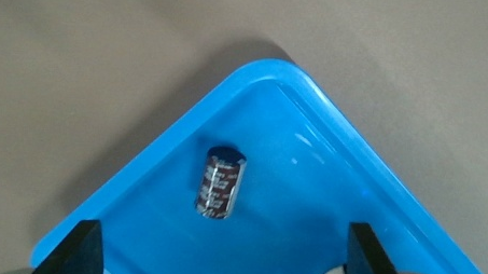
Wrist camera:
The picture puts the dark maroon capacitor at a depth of 29.3 cm.
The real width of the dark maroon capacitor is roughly 2.6 cm.
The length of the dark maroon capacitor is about 5.1 cm.
